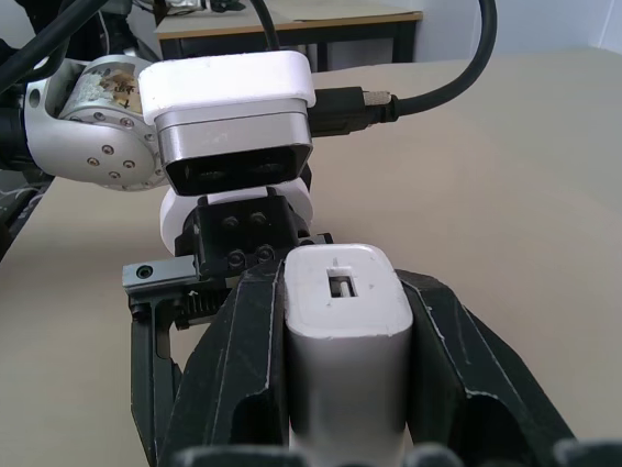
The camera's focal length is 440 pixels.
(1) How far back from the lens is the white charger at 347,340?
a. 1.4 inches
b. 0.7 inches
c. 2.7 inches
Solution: c.
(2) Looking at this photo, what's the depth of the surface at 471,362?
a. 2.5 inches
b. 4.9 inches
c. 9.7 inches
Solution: a.
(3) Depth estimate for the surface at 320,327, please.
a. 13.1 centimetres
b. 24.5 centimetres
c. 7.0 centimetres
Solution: c.
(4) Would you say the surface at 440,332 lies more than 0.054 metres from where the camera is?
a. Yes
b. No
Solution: a.
